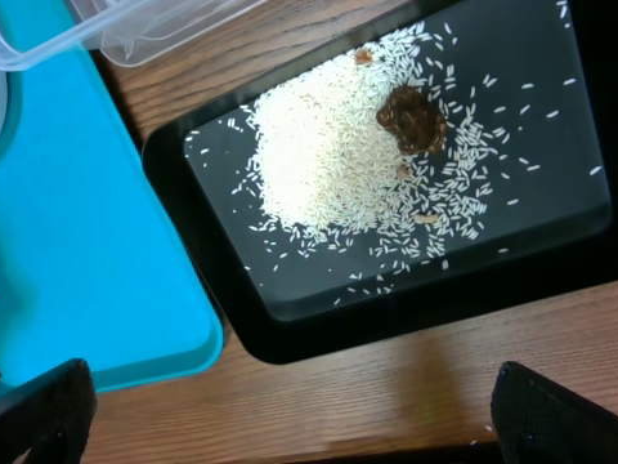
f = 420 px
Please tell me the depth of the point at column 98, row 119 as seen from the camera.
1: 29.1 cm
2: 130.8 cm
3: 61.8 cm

1

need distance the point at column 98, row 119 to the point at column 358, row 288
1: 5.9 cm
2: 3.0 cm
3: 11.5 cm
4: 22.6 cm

4

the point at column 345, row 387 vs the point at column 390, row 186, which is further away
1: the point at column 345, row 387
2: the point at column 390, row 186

1

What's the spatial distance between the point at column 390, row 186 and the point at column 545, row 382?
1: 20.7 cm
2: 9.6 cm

1

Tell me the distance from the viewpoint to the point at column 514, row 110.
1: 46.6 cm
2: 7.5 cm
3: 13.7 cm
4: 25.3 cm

4

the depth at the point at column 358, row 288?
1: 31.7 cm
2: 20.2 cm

1

